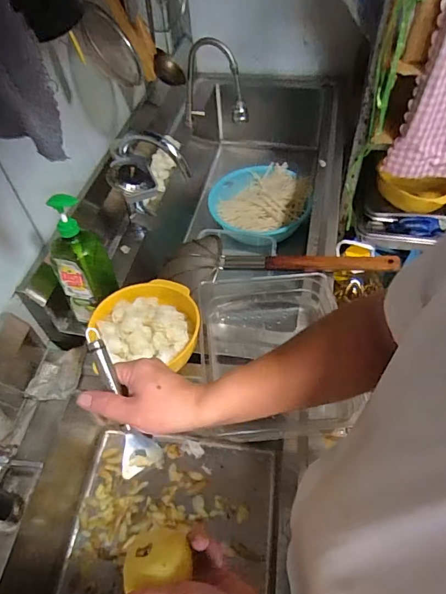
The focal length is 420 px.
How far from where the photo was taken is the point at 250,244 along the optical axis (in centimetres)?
134.6

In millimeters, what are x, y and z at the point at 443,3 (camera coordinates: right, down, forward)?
(535, -712, 1009)

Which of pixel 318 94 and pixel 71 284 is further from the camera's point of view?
pixel 318 94

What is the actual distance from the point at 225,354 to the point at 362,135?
2.760 ft

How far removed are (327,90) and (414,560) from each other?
1699 mm

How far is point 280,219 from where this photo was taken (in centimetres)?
139.6

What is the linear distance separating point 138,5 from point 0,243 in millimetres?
761

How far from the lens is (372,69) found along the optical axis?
3.836 ft

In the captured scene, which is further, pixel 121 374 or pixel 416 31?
pixel 416 31

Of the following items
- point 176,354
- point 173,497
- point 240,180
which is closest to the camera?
point 176,354

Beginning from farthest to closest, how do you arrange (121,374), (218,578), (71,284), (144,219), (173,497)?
(144,219) → (173,497) → (71,284) → (121,374) → (218,578)

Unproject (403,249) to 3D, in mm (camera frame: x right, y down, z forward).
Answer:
(602, -158, 1387)

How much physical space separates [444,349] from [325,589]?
0.745ft

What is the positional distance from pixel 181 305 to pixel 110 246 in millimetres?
379

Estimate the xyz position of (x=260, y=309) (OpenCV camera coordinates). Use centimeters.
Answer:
(7.7, 2.6, 86.4)

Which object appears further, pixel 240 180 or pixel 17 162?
pixel 240 180

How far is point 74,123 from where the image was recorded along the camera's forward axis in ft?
3.105

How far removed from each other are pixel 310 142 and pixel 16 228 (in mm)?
1433

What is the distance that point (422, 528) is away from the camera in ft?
0.832

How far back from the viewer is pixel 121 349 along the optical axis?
75.3 centimetres

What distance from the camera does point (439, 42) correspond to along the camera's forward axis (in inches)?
41.06

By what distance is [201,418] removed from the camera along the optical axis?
1.520 feet

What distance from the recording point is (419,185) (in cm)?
147.6
